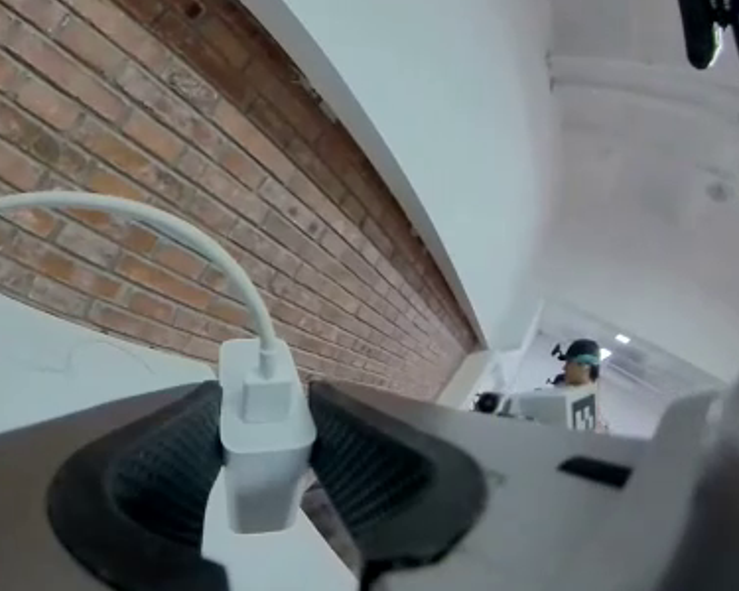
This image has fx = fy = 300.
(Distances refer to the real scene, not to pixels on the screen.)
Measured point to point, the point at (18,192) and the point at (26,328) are 9.2 inches apart.
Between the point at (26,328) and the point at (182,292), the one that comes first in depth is the point at (26,328).
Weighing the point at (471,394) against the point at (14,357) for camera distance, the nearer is the point at (14,357).
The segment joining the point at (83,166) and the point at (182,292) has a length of 13.0 inches.
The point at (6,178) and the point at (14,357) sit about 11.4 inches from each other.
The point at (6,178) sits 8.1 inches from the camera.
